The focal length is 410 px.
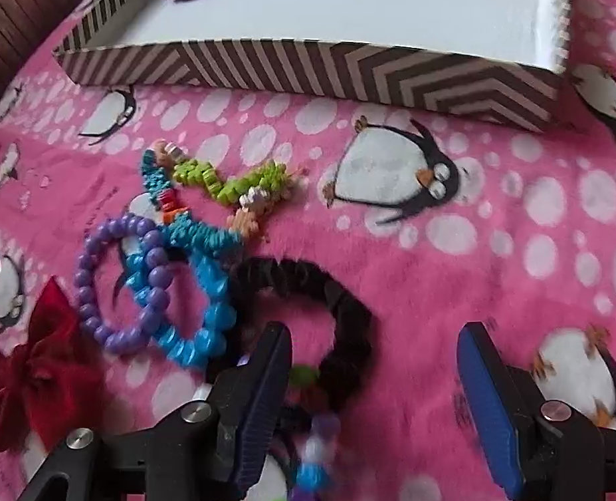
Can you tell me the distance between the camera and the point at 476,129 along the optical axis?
158 mm

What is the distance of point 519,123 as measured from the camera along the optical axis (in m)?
0.148

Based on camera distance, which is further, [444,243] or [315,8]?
[315,8]

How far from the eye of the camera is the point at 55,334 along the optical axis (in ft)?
0.524

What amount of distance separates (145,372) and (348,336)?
87 mm

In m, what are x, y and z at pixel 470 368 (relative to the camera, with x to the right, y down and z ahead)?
(0.043, 0.033, 0.103)

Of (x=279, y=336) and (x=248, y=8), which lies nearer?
(x=279, y=336)

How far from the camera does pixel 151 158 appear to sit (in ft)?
0.633

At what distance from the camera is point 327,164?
0.557 ft

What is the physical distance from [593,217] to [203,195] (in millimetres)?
165

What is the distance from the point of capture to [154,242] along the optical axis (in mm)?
165

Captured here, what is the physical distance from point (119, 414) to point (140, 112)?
17.0 centimetres

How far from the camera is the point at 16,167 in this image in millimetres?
253

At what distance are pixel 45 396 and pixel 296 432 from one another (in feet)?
0.373

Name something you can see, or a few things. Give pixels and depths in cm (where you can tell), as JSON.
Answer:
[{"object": "striped box", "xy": [337, 76], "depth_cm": 16.7}, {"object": "purple bead bracelet", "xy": [114, 281]}, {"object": "blue bead bracelet", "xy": [193, 315]}, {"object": "pink penguin blanket", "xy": [596, 223], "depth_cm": 12.7}, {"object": "black scrunchie", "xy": [343, 342], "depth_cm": 13.2}, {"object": "red bow", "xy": [30, 369], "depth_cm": 15.4}]

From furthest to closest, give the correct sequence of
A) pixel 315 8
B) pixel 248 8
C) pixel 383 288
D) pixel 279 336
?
pixel 248 8
pixel 315 8
pixel 383 288
pixel 279 336

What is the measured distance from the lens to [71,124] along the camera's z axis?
25.0 centimetres

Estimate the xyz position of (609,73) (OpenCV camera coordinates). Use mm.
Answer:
(149, -89, 151)
